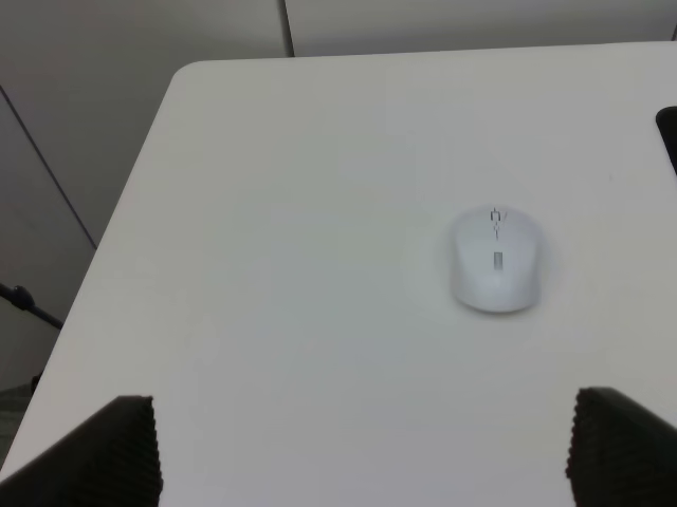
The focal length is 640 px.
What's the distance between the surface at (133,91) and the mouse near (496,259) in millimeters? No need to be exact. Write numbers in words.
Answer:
four hundred seventy-eight millimetres
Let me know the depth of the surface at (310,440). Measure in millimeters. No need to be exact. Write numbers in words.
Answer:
three hundred eighty millimetres
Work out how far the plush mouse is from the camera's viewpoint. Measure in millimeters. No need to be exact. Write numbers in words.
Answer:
not visible
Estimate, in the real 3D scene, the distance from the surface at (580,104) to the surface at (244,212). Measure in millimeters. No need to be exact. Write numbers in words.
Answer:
three hundred eight millimetres
